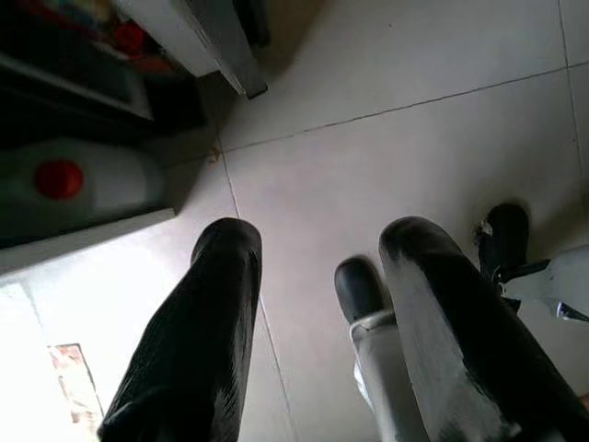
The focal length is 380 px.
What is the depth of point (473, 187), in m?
0.659
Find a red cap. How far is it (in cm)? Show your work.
Location: (59, 180)
Edges: (58, 159), (58, 200)
Size in the image = 200 - 159 = 41 px
Physical size ≈ 4.8 cm
Distance from the camera = focal length × physical size / size in the image = 380 × 4.8 / 41 = 44.5 cm
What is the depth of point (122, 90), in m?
0.537
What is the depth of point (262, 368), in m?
0.725
